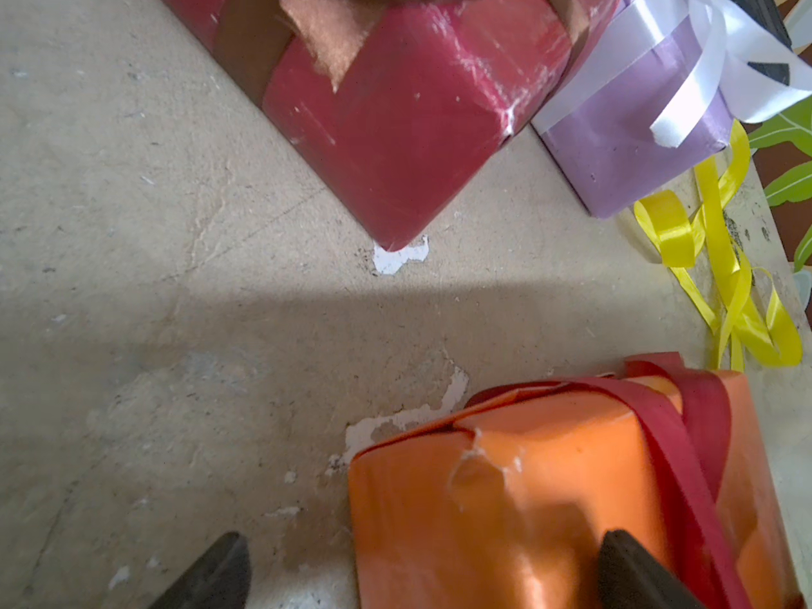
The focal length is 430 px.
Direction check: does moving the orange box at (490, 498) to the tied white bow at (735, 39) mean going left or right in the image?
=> right
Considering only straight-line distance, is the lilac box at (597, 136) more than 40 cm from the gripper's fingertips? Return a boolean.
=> false
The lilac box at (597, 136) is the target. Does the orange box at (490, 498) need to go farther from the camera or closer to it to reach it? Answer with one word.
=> farther
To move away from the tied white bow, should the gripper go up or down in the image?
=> down
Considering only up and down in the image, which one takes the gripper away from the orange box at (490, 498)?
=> down
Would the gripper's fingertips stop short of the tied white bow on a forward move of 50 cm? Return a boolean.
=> false
